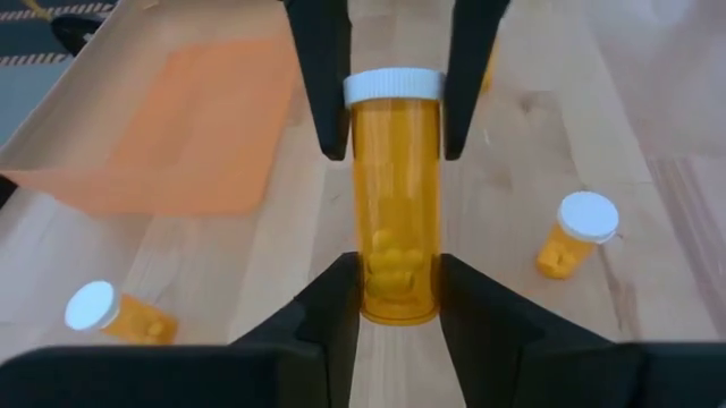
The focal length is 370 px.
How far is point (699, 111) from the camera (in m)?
0.274
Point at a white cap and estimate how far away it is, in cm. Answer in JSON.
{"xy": [588, 219], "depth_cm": 17.7}
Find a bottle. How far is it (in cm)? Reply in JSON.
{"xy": [391, 94], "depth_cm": 8.4}
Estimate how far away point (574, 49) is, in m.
0.329
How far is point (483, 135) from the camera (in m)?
0.292
